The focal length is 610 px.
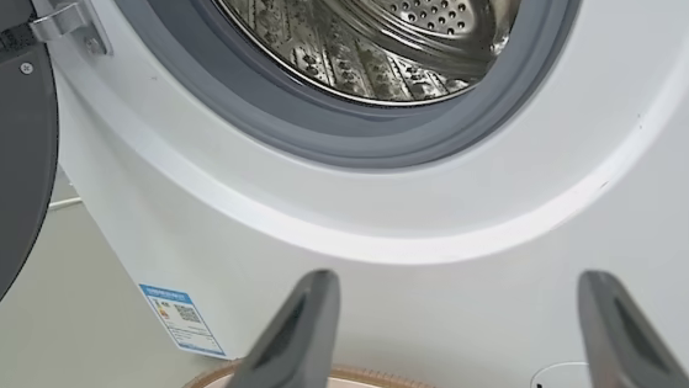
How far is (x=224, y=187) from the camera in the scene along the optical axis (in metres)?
0.561

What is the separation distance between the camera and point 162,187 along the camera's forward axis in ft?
1.871

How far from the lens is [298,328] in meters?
0.096

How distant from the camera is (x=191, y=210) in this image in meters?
0.572

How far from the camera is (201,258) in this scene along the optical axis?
613mm

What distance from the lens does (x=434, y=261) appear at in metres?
0.478

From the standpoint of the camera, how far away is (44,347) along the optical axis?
886mm

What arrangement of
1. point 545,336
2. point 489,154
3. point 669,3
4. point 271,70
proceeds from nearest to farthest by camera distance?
point 669,3, point 489,154, point 545,336, point 271,70

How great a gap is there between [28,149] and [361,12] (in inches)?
18.03

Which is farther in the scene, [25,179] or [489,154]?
[25,179]

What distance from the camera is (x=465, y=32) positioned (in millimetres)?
780

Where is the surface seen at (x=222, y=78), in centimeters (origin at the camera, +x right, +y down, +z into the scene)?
(-9.3, -8.9, 50.4)

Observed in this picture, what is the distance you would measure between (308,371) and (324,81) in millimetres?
488

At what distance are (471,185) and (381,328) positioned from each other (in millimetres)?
191

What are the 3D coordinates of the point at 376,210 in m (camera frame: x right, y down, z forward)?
(0.025, 0.013, 0.497)

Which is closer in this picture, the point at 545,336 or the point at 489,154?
the point at 489,154

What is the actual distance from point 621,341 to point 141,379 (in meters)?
0.791

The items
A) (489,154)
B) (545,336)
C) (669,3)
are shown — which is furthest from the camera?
(545,336)

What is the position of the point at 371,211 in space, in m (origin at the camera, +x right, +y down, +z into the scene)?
(0.021, 0.014, 0.499)

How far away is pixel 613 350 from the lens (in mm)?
84

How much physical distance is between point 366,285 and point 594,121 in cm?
24.8

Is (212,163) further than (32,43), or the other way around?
(212,163)

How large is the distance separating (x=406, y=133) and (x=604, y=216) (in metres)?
0.152
